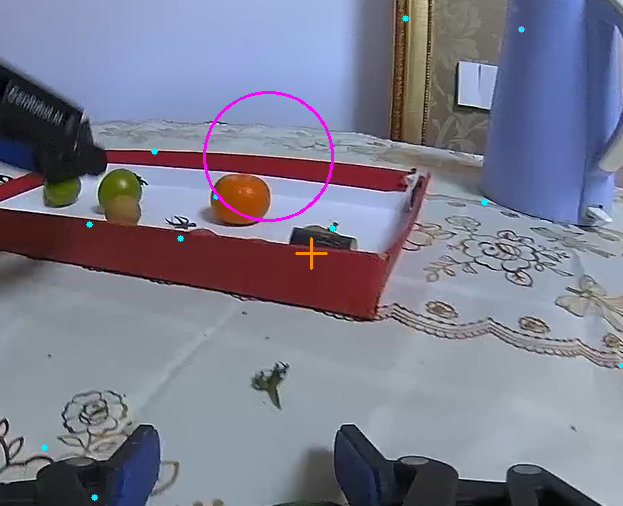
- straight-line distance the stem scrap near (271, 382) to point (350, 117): 97.7 cm
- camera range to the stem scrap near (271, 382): 20.5 cm
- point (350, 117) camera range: 111.0 cm
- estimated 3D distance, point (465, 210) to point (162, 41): 90.9 cm
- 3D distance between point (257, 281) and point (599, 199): 36.0 cm
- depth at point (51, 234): 29.8 cm
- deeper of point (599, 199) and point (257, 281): point (599, 199)
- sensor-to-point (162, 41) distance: 109.0 cm
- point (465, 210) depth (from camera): 45.9 cm
